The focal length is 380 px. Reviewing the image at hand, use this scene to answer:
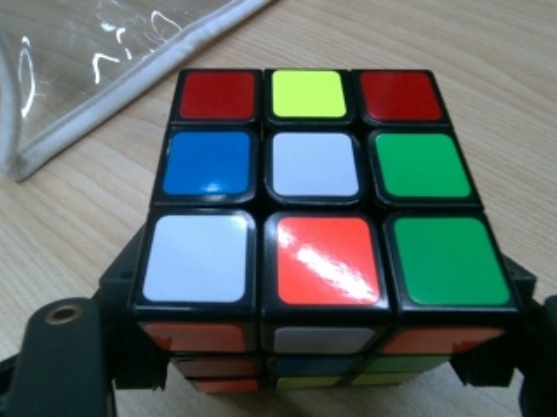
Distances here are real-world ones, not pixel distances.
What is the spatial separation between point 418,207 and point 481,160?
97 millimetres

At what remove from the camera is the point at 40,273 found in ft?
0.380

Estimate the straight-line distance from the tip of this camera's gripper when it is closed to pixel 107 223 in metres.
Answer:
0.064

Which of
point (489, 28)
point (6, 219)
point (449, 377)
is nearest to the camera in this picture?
point (449, 377)

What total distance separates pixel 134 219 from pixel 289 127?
76 mm

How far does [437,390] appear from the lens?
0.100m

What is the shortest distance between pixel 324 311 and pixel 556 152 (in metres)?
0.140

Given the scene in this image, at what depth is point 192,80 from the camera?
81mm

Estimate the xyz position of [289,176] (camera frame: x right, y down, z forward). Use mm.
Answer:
(2, -6, 68)

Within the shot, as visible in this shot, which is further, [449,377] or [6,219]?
[6,219]

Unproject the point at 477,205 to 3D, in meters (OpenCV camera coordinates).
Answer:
(0.034, 0.000, 0.065)

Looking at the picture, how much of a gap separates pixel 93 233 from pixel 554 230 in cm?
15.3

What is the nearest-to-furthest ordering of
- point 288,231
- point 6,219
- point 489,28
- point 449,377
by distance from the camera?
1. point 288,231
2. point 449,377
3. point 6,219
4. point 489,28

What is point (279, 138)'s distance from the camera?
0.073 metres

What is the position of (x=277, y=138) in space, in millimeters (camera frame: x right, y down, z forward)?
(0, -14, 73)

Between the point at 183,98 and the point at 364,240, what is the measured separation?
4.7 cm

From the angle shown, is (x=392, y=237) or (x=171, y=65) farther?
(x=171, y=65)

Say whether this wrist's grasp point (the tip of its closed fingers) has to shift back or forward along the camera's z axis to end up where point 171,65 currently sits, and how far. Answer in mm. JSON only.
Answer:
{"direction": "forward", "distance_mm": 53}

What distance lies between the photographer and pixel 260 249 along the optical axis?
6.2 centimetres

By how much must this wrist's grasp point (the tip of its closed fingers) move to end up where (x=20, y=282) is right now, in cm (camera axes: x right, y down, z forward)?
(-8.5, 1.6, 0.1)

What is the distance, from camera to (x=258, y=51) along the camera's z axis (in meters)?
0.180

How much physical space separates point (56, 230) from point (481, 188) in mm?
148

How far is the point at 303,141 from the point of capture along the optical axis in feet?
0.239

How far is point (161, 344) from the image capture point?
63 millimetres

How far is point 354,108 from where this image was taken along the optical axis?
0.078 m

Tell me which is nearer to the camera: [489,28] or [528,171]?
[528,171]

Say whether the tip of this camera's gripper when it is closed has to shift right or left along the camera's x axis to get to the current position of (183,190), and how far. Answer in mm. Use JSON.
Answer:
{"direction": "left", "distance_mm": 21}
